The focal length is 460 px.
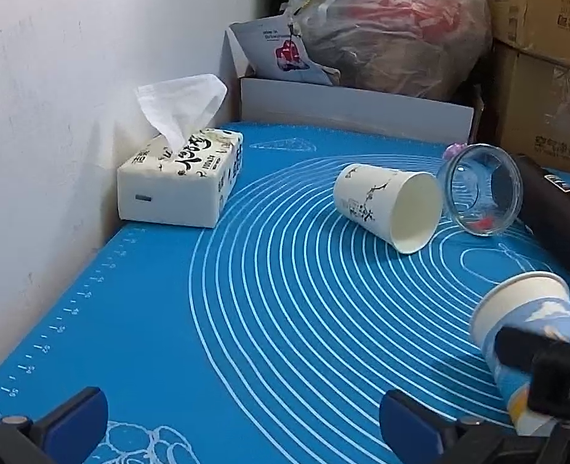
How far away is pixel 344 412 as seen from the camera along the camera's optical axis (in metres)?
0.23

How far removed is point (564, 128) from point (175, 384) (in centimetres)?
74.4

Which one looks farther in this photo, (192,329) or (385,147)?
(385,147)

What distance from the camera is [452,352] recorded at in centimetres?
27.8

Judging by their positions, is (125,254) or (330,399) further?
(125,254)

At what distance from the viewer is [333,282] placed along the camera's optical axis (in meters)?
0.34

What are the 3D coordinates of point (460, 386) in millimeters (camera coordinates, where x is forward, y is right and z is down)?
(252, 108, 90)

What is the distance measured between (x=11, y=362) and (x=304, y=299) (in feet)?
0.66

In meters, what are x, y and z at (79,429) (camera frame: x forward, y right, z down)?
(0.111, -0.057, 0.054)

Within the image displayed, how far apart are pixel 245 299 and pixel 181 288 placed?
4.8 cm

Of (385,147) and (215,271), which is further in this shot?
(385,147)

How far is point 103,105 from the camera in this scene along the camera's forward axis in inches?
14.46

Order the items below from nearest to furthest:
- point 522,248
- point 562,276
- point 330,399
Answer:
point 330,399 < point 562,276 < point 522,248

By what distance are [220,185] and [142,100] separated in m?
0.11

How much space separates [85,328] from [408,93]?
1.934ft

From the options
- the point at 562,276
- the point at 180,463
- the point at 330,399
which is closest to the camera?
the point at 180,463

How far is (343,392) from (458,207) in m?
0.24

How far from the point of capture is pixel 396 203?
14.04 inches

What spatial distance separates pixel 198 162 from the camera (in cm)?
38.7

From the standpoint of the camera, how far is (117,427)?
0.21m

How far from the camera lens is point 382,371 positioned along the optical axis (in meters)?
0.26

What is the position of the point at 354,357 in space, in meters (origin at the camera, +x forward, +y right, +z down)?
(0.270, 0.043, 0.075)

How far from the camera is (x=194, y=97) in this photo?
16.67 inches
